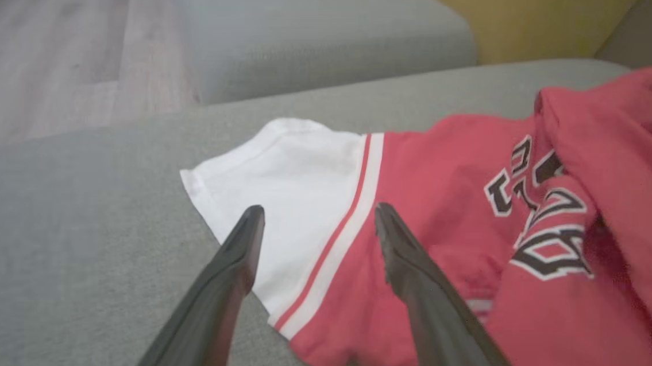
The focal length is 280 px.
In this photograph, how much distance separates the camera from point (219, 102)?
46.9cm

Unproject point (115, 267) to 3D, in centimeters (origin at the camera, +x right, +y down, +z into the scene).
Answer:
(-11.7, 4.7, 14.9)

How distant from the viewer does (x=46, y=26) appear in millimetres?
1139

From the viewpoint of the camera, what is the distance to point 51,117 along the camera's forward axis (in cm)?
76.2

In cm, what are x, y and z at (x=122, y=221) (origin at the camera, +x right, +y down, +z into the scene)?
(-12.8, 2.4, 16.9)

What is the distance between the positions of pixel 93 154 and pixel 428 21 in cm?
59.0

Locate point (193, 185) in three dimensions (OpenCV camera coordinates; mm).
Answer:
(-90, 1, 189)

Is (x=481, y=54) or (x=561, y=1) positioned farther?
(x=481, y=54)

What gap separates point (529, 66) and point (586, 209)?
374mm

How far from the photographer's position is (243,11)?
0.48 meters

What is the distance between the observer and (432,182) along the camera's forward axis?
6.94 inches

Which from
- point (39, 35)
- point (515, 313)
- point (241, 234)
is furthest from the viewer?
point (39, 35)

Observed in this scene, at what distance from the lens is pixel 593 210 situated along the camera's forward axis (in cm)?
15.0

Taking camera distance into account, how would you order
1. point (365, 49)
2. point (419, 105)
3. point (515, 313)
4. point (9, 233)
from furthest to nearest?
point (365, 49), point (419, 105), point (9, 233), point (515, 313)

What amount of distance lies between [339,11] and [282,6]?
10.2cm

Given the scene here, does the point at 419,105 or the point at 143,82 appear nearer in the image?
the point at 419,105

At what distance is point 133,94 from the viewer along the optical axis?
870 mm

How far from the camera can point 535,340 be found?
10.5 centimetres

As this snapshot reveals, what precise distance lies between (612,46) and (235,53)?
865mm

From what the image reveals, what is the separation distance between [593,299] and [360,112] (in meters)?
0.21

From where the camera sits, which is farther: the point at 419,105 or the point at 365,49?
the point at 365,49

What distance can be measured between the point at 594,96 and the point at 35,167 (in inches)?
16.98

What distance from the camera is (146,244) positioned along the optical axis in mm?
159
